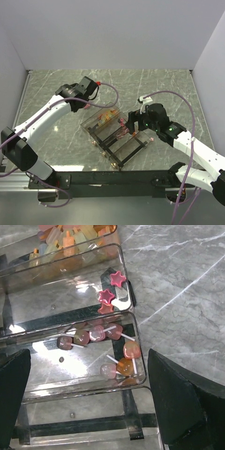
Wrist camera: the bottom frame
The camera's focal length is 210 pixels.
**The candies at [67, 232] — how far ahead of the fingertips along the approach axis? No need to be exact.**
about 21 centimeters

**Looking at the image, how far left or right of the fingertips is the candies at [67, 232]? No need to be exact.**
left: 4 centimeters

